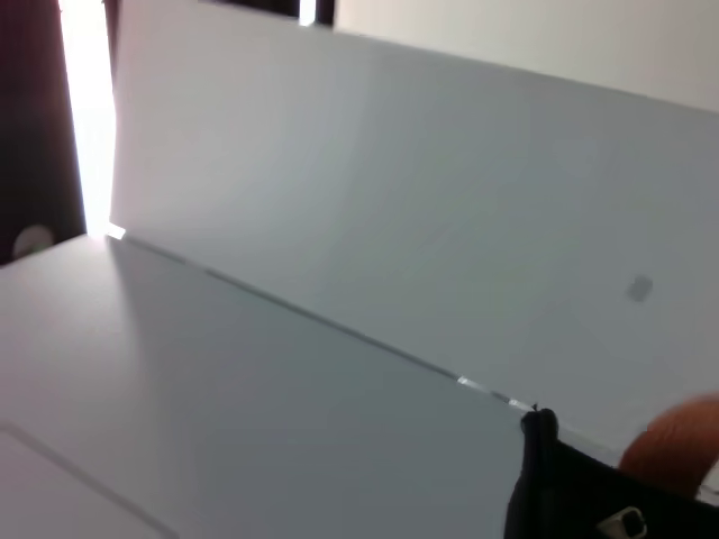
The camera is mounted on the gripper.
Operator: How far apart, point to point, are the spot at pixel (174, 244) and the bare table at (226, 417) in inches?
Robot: 15 inches
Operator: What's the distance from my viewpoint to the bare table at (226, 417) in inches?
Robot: 29 inches
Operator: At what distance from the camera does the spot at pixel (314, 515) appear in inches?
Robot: 26 inches
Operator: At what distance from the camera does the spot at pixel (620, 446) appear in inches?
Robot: 30 inches
